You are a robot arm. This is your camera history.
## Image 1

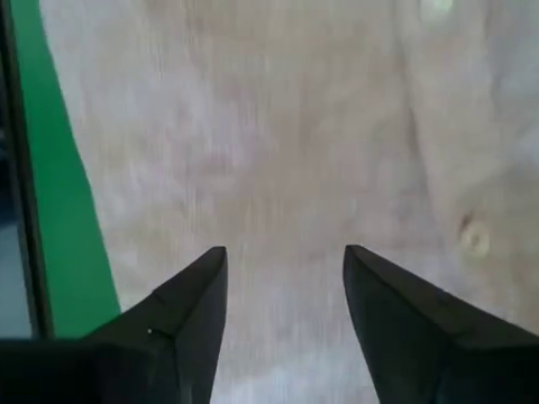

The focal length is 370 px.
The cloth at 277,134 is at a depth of 0.18 metres.
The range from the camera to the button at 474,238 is 0.16 metres.
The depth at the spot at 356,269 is 0.10 metres.
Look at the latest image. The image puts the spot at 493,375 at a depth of 0.05 metres.
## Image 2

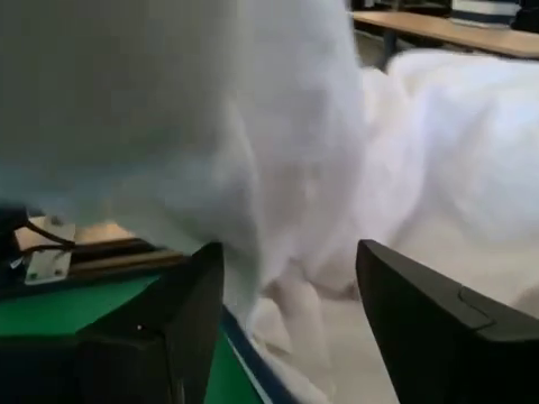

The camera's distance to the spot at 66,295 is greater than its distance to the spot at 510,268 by 0.25 metres.
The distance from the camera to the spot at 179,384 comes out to 0.06 metres.
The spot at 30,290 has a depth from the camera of 0.48 metres.
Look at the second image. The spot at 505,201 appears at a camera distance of 0.26 metres.
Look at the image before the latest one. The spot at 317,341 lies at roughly 0.18 metres from the camera.
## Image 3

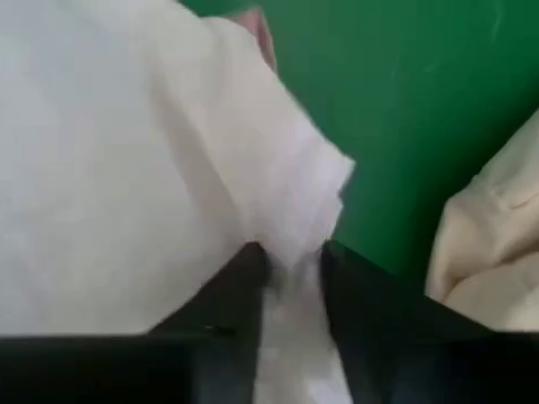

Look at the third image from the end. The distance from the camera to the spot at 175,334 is 0.06 metres.
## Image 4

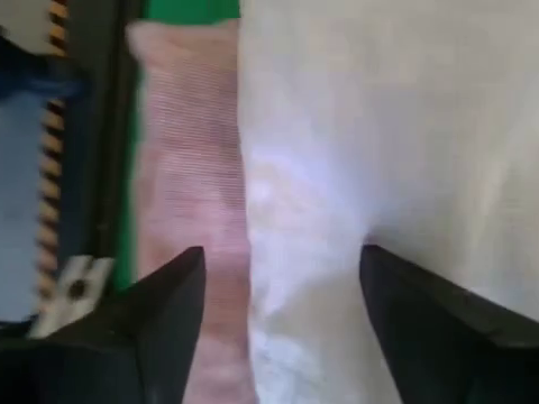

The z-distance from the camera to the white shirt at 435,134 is 0.12 metres.
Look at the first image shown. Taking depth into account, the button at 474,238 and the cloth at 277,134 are 0.10 metres apart.
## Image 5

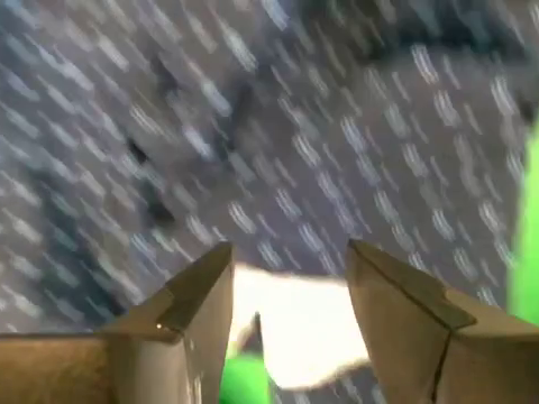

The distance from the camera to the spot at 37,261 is 0.17 metres.
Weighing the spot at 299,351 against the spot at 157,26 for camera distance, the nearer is the spot at 157,26.
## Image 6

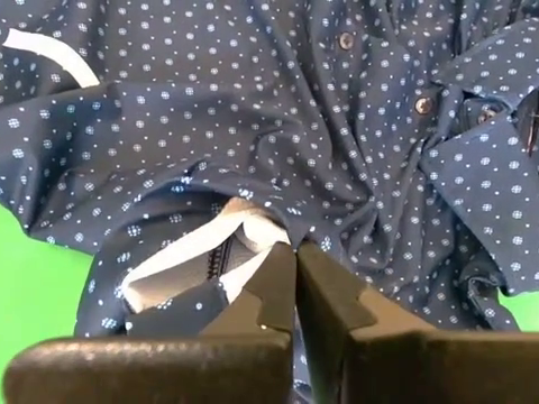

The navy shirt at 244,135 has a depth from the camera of 0.24 metres.
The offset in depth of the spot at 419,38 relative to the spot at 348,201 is 0.04 metres.
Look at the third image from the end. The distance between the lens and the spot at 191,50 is 0.13 metres.
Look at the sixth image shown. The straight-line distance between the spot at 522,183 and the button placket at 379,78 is 0.12 metres.
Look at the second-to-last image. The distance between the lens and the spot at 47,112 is 0.16 metres.
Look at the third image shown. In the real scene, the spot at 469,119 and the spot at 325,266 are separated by 0.14 metres, point to point.
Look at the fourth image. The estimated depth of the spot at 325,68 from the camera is 0.11 metres.
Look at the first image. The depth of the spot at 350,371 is 0.18 metres.
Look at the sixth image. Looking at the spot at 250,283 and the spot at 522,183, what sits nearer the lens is the spot at 250,283.
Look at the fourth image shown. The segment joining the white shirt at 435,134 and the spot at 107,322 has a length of 0.11 metres.
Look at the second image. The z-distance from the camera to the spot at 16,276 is 0.48 metres.
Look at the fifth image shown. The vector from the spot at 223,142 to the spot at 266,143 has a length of 0.02 metres.
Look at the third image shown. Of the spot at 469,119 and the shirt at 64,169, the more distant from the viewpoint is the spot at 469,119.
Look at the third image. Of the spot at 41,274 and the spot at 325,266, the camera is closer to the spot at 325,266.
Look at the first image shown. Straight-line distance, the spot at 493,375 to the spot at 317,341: 0.13 metres.
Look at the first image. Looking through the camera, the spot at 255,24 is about 0.18 metres away.
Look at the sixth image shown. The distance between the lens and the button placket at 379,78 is 0.26 metres.
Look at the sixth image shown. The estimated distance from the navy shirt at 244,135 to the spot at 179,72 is 0.06 metres.
